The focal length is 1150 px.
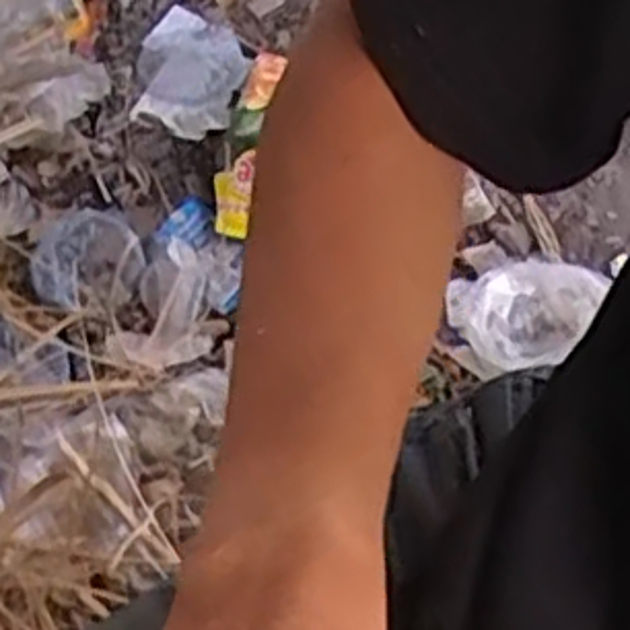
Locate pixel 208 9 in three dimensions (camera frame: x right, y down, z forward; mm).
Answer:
(-97, -282, 1038)

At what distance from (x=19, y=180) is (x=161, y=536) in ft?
1.114

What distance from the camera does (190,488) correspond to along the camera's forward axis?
789 mm

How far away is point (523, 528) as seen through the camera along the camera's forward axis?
0.399 metres

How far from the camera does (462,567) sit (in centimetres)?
40.0

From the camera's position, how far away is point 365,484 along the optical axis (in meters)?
0.345

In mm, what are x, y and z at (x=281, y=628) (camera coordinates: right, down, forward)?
(-10, 81, 308)

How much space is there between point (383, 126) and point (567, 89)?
0.063 m

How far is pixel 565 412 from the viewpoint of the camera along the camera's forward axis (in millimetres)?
410

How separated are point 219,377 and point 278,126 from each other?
0.426 meters

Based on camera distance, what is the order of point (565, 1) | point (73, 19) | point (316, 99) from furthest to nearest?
point (73, 19) → point (316, 99) → point (565, 1)

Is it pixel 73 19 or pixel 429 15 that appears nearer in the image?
pixel 429 15

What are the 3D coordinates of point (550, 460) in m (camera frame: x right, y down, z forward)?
(0.078, 0.048, 0.404)

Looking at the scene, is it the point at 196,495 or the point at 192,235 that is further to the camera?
the point at 192,235

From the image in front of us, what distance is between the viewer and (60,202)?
3.050 ft

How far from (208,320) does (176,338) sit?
0.096 ft

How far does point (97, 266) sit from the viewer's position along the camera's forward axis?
897 millimetres

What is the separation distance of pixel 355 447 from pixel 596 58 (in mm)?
139

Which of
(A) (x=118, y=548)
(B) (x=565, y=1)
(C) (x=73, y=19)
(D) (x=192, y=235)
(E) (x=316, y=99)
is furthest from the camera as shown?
(C) (x=73, y=19)

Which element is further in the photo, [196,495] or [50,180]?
[50,180]

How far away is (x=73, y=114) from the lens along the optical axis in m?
0.966

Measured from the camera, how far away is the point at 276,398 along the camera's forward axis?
355 mm

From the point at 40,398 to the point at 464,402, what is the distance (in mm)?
406
